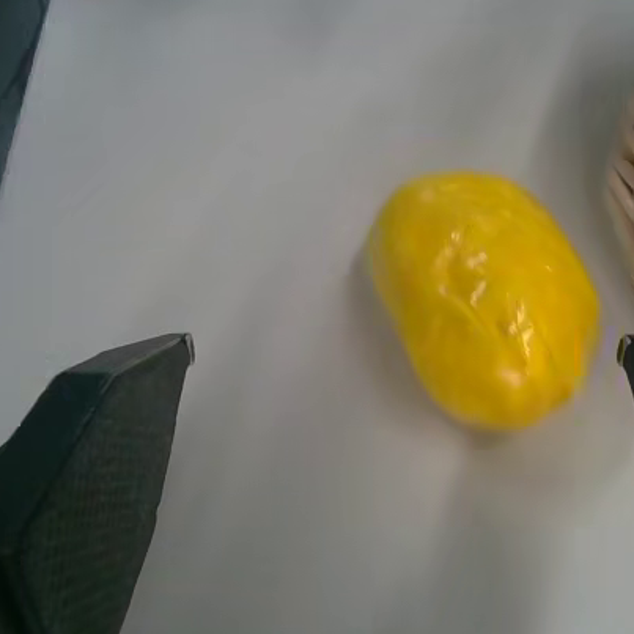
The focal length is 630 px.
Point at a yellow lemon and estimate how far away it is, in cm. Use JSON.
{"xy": [486, 291], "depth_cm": 15.4}
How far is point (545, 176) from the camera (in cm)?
23.6
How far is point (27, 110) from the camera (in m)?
0.264
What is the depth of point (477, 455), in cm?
17.7
